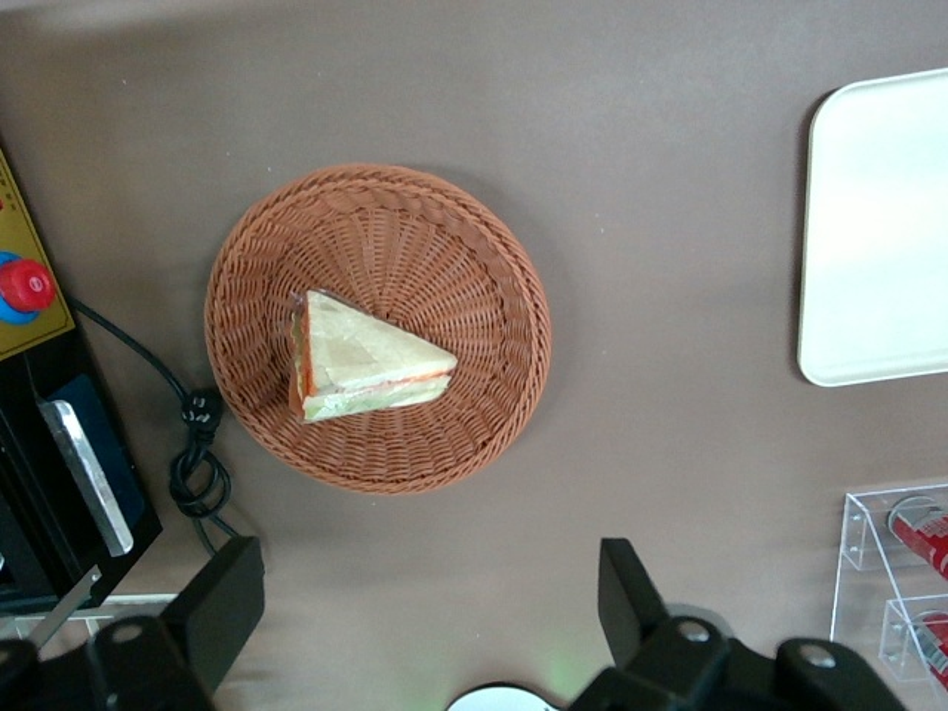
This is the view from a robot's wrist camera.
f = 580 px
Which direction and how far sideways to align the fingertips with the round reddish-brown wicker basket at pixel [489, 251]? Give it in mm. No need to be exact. Right: 23 mm
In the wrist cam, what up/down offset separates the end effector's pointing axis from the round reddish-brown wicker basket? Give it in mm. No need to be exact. Up: 91 mm
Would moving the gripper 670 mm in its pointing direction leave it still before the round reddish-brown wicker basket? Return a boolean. False
